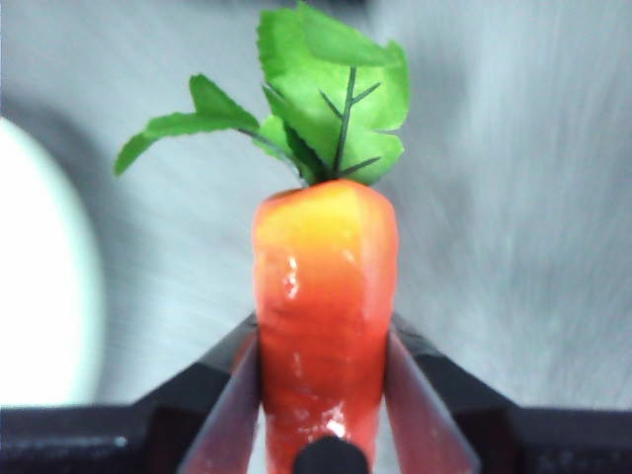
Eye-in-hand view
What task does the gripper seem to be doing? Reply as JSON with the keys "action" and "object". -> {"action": "gripping or picking up", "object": "toy carrot"}
ok so the point at (345, 412) and the point at (592, 397), which one is further away from the camera in this shot
Reply in plain English. -> Between the point at (345, 412) and the point at (592, 397), the object deeper in the scene is the point at (592, 397).
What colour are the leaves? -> Bright green
So which is further, the point at (555, 210) or the carrot at pixel (326, 326)? Reply in plain English. -> For the point at (555, 210) versus the carrot at pixel (326, 326), the deeper object is the point at (555, 210).
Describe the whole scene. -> A close-up view looks down on a shiny artificial carrot with fabric-like leaves, positioned between the fingers of a gripper. Behind it is a blurry grey surface, with part of a pale, rounded object at the left edge.
If I'm looking through this camera, how far away is the point at (319, 349)? Reply in plain English. -> From the viewpoint of this photo, the point at (319, 349) is 10.4 centimeters away.
